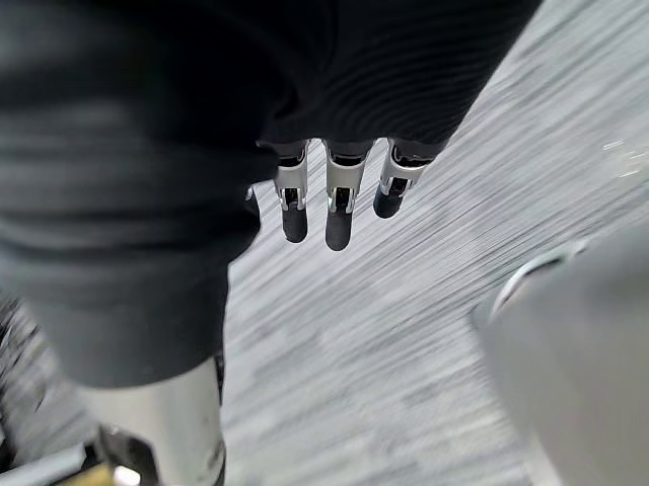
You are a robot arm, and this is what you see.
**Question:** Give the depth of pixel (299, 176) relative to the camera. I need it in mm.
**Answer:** About 135 millimetres

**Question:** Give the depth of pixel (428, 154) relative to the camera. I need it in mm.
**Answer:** About 115 millimetres

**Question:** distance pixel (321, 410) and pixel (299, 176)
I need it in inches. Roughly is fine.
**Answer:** About 23 inches

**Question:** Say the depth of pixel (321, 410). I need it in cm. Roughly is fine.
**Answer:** About 62 centimetres

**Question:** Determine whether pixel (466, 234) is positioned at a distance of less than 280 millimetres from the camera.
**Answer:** No

